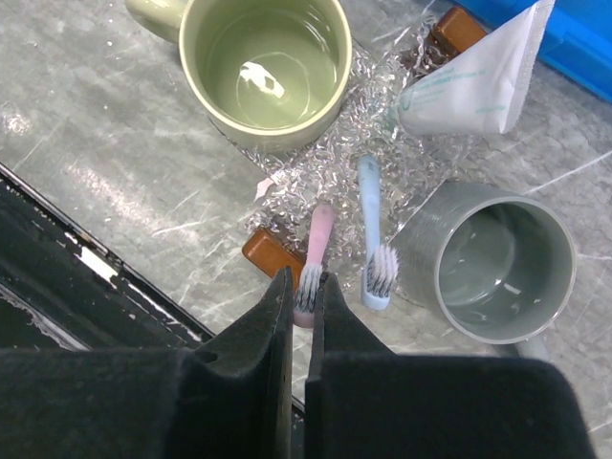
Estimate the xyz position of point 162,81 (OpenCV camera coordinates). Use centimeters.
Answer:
(-10.4, -10.7, 30.5)

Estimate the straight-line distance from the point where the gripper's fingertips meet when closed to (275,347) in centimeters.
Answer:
6.8

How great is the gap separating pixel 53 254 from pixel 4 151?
0.082 meters

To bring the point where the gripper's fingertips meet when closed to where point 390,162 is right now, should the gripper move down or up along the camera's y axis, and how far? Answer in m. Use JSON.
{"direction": "up", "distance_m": 0.060}

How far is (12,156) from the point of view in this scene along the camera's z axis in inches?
12.16

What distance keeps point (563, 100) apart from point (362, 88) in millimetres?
182

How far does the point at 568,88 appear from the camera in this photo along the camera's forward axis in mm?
316

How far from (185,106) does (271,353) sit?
0.269 metres

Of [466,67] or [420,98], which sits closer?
[466,67]

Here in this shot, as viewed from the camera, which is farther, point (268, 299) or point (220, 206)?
point (220, 206)

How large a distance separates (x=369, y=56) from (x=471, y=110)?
0.509 feet

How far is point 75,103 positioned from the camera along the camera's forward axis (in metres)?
0.305

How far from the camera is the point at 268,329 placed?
0.091m

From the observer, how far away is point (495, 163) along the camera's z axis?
1.058 feet

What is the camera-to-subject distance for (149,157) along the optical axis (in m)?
0.312

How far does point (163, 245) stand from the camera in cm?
32.3

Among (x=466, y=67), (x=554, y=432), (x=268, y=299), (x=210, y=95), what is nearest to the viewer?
(x=554, y=432)

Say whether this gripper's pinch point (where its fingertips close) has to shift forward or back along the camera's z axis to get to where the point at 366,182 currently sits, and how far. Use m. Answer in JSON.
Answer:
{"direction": "forward", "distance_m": 0.100}

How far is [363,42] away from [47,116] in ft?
0.776

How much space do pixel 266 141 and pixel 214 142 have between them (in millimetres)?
89

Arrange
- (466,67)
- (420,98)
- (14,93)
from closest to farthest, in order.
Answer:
(466,67), (420,98), (14,93)

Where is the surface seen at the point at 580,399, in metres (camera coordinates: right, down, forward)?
(0.246, 0.152, 0.358)

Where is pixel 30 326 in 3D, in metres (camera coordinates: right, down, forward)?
(-0.209, 0.074, 0.322)

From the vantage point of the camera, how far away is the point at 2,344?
0.323 m

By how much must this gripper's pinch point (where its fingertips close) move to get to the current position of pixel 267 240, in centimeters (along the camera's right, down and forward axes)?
(-2.4, -1.2, 9.7)

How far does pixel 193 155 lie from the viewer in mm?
313

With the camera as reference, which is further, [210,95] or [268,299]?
[210,95]
